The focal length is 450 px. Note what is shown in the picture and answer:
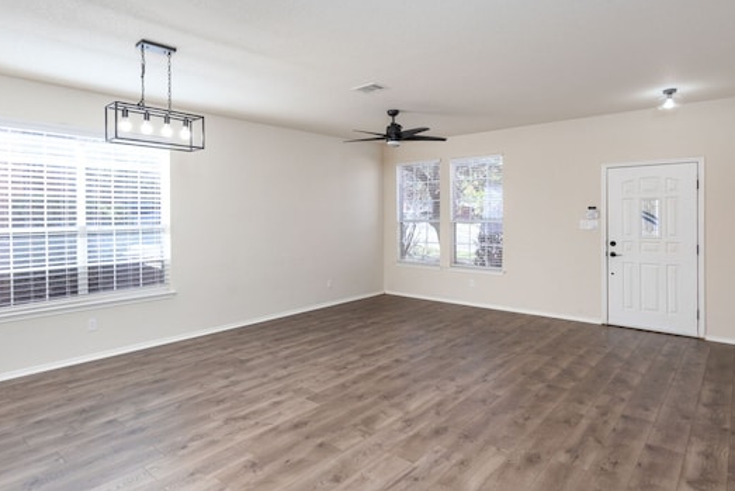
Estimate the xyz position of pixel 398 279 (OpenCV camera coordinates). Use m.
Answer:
(0.55, 0.59, 8.03)

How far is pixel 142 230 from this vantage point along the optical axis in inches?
196

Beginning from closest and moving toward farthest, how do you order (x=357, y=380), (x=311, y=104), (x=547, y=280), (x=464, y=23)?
(x=464, y=23), (x=357, y=380), (x=311, y=104), (x=547, y=280)

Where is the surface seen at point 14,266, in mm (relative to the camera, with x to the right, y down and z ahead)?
(-3242, 190, 4092)

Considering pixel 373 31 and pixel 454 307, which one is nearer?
pixel 373 31

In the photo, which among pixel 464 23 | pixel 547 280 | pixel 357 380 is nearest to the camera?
pixel 464 23

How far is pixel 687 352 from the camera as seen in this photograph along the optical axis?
4.74 meters

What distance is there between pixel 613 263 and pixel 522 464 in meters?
3.98

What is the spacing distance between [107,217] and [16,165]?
906 millimetres

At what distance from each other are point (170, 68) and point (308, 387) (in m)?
2.92

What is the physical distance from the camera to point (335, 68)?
12.4ft

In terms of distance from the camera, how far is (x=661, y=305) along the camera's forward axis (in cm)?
547

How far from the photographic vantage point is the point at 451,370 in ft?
13.8

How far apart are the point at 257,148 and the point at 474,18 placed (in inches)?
151

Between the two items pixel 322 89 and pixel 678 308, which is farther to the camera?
pixel 678 308

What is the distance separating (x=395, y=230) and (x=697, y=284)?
440 centimetres

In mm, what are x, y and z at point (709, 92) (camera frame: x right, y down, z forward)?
(3507, -1579, 4615)

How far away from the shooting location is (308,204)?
6.74 metres

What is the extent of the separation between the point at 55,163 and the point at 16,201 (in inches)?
19.3

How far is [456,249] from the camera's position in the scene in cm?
734

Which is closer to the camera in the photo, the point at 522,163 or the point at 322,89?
the point at 322,89

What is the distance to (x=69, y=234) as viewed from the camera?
441 centimetres

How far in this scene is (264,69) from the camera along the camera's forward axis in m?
3.77
